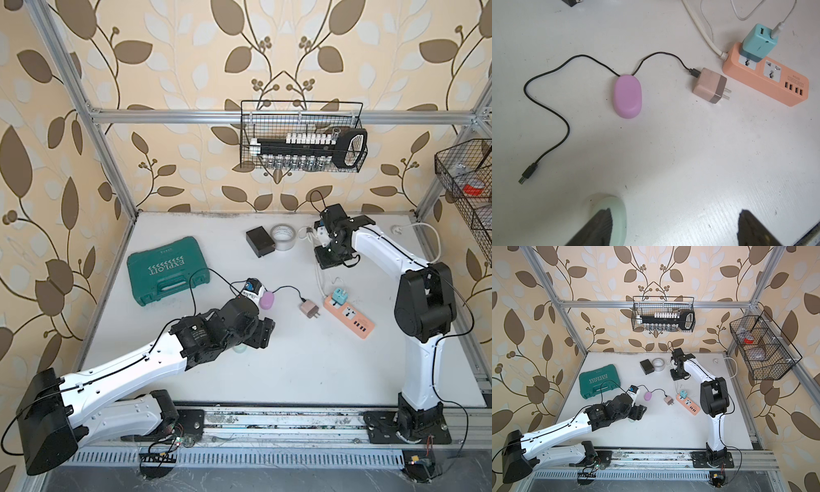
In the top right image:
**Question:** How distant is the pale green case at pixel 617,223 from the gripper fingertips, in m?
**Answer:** 0.158 m

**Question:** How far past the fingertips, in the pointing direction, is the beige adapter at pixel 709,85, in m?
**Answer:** 0.207 m

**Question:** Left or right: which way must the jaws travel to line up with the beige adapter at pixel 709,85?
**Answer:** right

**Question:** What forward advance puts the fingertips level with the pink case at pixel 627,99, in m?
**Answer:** 0.162 m

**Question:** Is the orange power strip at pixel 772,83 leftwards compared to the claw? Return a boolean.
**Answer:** false

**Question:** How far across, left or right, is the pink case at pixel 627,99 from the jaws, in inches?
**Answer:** 2.6 in to the left

